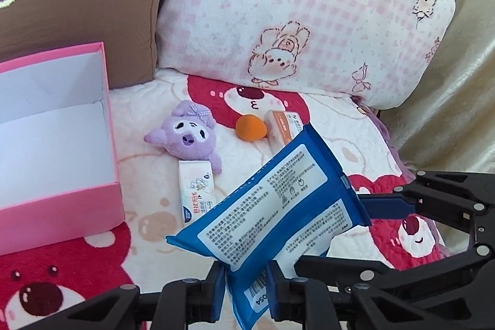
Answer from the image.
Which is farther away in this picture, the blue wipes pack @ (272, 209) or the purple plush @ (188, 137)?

purple plush

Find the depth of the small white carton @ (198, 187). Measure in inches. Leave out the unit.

13.7

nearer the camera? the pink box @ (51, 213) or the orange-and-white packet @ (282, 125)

pink box

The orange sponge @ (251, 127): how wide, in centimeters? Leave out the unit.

4.8

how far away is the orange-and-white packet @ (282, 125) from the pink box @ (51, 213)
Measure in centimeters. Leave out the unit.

34.1

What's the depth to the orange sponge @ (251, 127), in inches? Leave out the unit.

16.0

